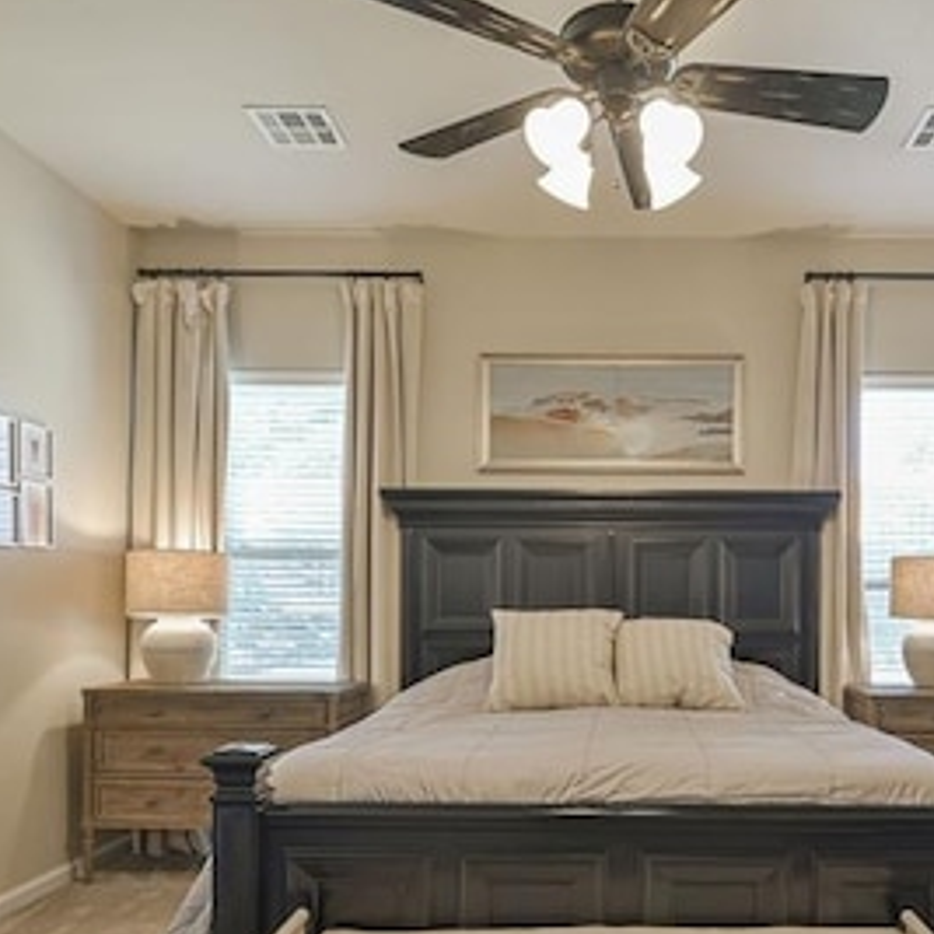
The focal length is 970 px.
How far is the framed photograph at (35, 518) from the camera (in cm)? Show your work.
Edge pixels: (36, 482), (34, 548)
Real span ≈ 27.2 cm
Apparent span = √((36 - 34)² + (548 - 482)²) = 66 px
Distance from the camera = focal length × real span / apparent span = 970 × 27.2 / 66 = 399.8 cm
